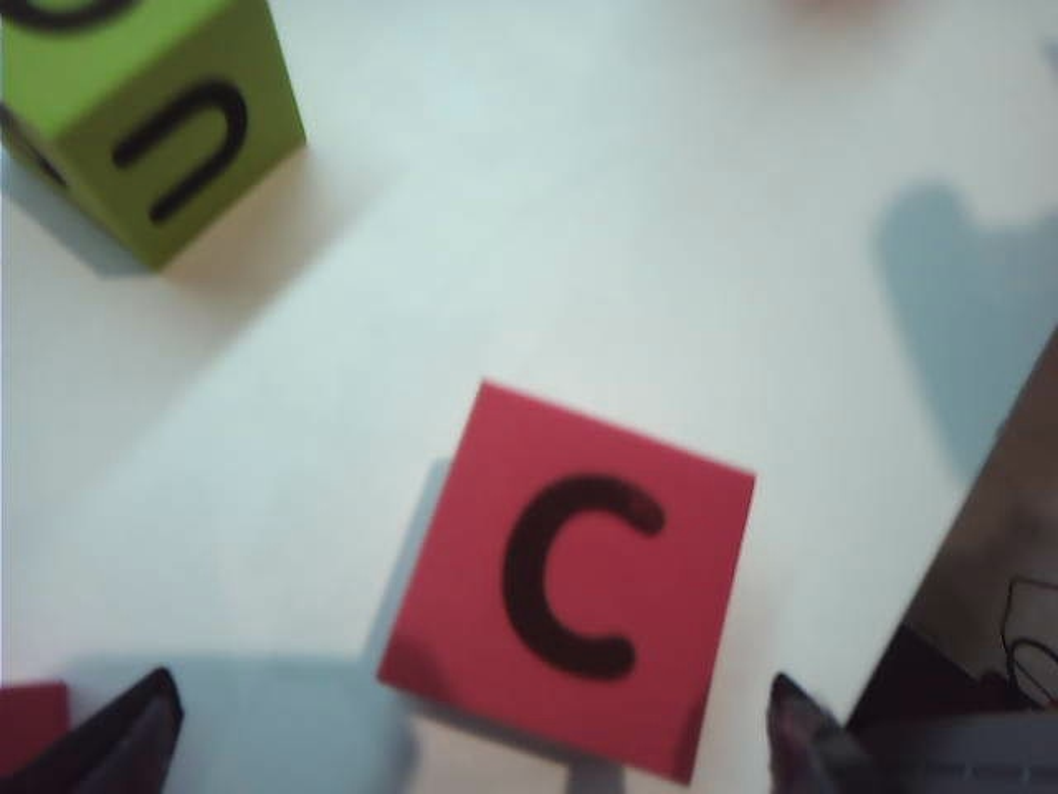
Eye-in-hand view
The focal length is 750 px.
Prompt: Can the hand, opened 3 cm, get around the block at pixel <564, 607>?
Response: No.

